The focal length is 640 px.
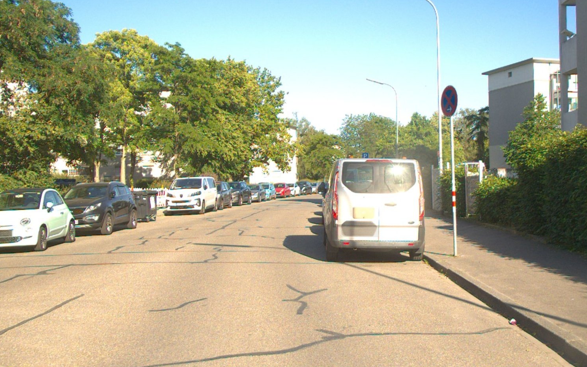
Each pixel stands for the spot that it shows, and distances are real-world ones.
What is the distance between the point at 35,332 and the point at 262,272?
16.0 feet

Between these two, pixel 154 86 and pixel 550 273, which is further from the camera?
pixel 154 86

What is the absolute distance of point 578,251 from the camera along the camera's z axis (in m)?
11.8

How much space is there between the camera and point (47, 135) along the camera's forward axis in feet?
84.3

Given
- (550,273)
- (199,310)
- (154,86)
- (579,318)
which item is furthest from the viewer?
(154,86)

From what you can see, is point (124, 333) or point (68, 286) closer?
point (124, 333)

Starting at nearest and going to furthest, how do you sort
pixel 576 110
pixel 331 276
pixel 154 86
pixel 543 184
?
pixel 331 276, pixel 543 184, pixel 576 110, pixel 154 86

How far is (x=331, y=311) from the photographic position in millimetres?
7684

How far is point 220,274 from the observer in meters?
10.9

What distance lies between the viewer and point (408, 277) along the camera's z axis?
1030cm

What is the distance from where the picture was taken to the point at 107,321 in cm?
723

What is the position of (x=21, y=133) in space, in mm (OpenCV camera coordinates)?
(-9798, -1719, 23313)

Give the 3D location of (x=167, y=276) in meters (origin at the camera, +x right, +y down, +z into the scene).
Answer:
(-2.06, 1.46, 10.54)

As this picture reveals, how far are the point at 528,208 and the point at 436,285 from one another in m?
6.84

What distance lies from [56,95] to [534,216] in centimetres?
1964

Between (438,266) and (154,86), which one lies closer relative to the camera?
(438,266)

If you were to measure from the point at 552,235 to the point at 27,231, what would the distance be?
1210cm

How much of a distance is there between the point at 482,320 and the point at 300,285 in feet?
10.6

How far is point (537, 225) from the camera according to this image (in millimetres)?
15117

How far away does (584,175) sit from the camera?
1169cm

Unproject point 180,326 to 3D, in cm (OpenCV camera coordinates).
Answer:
(-122, 148, 697)

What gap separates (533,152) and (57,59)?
744 inches

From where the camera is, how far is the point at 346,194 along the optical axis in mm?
12073
